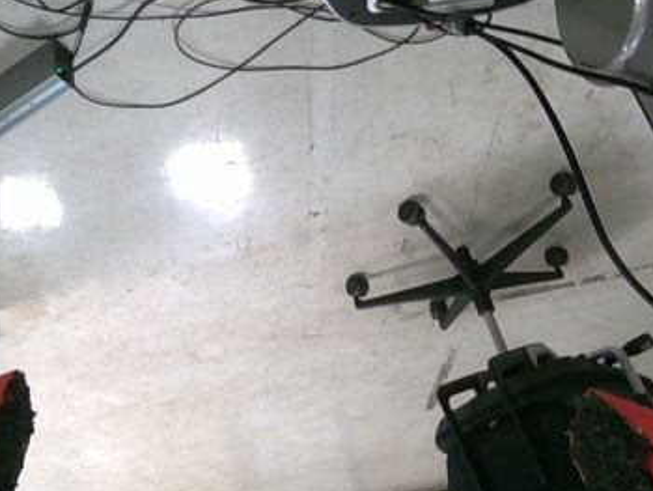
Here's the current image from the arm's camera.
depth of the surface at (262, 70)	144 cm
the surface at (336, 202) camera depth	186 cm
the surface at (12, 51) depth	124 cm
